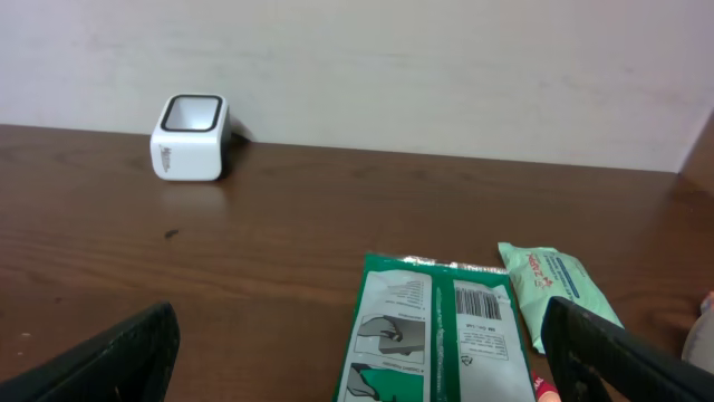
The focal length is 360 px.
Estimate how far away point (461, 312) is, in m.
0.299
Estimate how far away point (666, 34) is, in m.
0.515
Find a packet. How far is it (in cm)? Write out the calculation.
Pixel: (435, 345)
Edge pixels: (353, 328), (518, 328)
Size in pixels = 518 − 353 = 165 px
Physical size ≈ 13.2 cm
Depth = focal length × physical size ÷ size in pixels = 360 × 13.2 ÷ 165 = 28.8 cm
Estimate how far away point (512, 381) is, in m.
0.249
